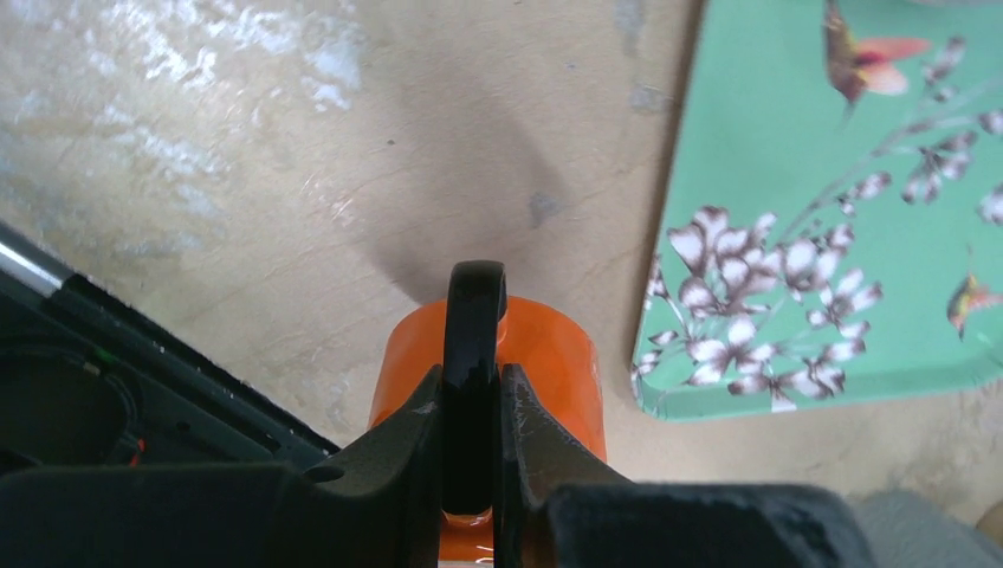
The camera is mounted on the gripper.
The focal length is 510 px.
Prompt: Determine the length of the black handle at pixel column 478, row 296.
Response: 0.064 m.

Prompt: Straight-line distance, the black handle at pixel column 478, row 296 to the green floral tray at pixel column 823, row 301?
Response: 0.269 m.

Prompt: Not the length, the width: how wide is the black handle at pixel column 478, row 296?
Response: 0.013 m.

